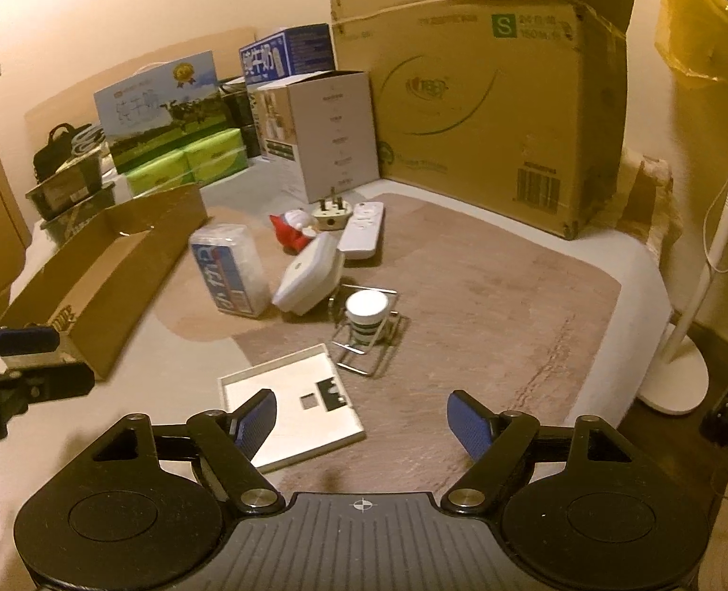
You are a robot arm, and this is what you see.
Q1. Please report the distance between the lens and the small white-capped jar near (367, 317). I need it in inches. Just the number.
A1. 10.1

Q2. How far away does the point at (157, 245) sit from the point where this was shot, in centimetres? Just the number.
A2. 38.2

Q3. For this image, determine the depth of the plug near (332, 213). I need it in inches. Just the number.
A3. 16.7

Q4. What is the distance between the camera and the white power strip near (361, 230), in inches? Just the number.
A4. 15.2

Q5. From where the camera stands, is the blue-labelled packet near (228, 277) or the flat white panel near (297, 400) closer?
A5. flat white panel

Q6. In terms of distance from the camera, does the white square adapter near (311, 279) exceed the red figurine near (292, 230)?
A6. Nope

